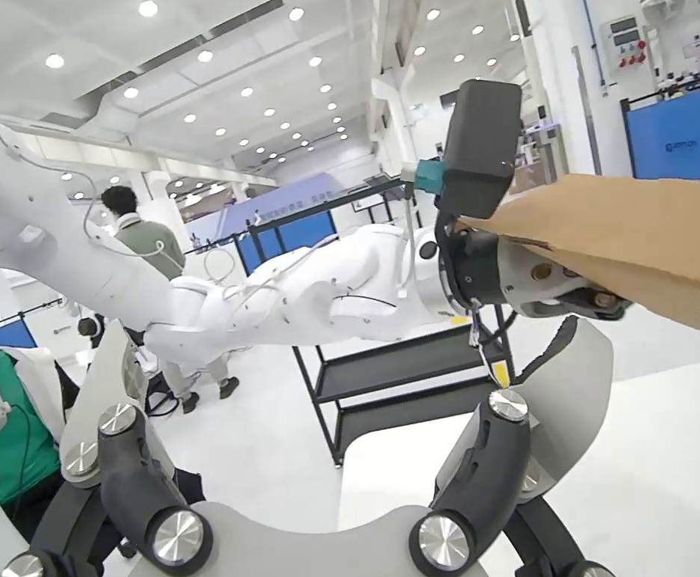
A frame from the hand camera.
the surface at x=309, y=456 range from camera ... 5.2ft
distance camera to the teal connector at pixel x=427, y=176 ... 0.6ft
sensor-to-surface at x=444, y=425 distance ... 1.9ft
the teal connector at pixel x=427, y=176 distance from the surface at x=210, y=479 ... 6.4ft
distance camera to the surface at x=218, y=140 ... 19.2ft
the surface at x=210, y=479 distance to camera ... 5.5ft
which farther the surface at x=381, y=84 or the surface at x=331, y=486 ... the surface at x=381, y=84
